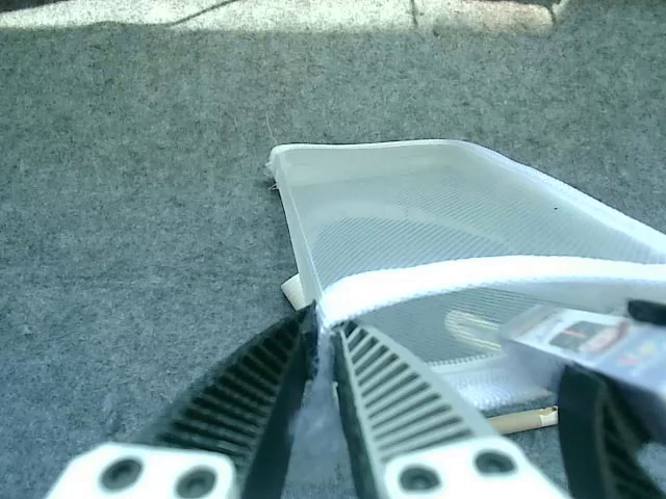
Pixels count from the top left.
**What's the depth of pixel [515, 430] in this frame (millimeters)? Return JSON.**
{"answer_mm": 289}

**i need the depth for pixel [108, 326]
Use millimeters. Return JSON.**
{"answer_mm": 307}

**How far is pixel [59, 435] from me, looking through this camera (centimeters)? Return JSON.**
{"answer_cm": 29.7}

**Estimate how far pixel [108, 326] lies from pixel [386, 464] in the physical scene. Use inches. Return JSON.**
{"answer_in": 10.8}

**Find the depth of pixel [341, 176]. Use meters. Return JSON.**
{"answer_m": 0.322}

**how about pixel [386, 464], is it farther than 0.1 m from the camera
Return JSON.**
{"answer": false}

